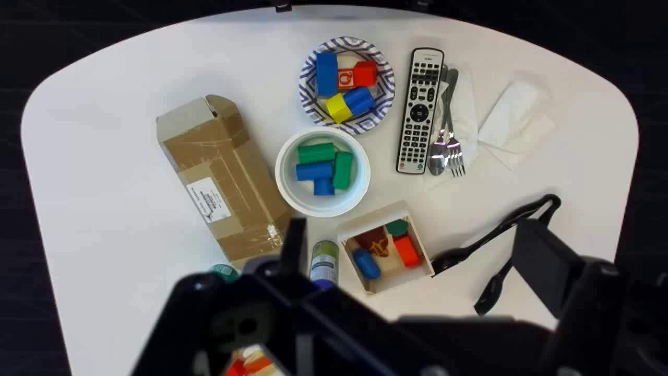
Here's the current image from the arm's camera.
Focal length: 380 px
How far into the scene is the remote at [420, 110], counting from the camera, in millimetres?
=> 640 mm
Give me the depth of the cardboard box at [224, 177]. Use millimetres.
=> 615 mm
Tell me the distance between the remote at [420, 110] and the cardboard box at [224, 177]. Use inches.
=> 13.4 in
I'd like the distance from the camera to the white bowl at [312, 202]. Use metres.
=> 0.667 m
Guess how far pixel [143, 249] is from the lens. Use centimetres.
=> 74.5 cm
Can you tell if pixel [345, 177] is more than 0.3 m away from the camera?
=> Yes
